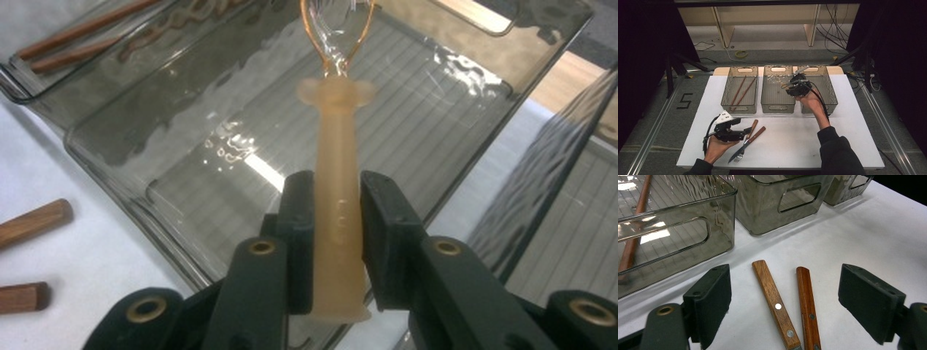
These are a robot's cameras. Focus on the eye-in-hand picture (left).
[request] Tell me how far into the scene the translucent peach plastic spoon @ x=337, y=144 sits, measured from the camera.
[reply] approx. 3.5 inches
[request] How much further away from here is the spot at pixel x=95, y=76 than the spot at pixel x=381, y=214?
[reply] approx. 3.7 inches
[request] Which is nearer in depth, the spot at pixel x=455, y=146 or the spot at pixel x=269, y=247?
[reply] the spot at pixel x=269, y=247
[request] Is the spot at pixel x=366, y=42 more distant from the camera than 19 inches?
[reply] no
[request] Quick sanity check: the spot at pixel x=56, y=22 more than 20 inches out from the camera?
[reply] no
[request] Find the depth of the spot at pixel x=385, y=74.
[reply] approx. 10.1 inches
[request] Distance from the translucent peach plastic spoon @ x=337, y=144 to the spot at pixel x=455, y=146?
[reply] approx. 6.9 inches
